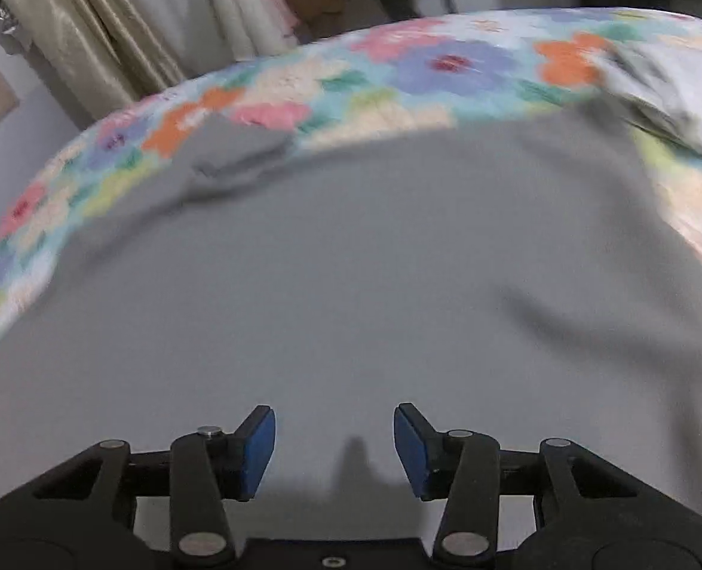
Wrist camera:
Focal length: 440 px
**Question:** What is the distance between the camera and point 275,307, in centimeters? Reply in plain English.
**Answer:** From where the picture was taken, point 275,307 is about 30.8cm away.

**Question:** Can you measure point 57,447 to point 256,327, in centimeters? Reply in plain English.
**Answer:** Measured point to point, point 57,447 and point 256,327 are 18.8cm apart.

**Question:** distance from camera to point 89,357, in centimeters? Reply in plain English.
**Answer:** In this image, the depth of point 89,357 is roughly 32.7cm.

**Question:** How far does point 89,357 sit from point 611,241, in centimeters? Reply in plain English.
**Answer:** Point 611,241 and point 89,357 sit about 41.3cm from each other.

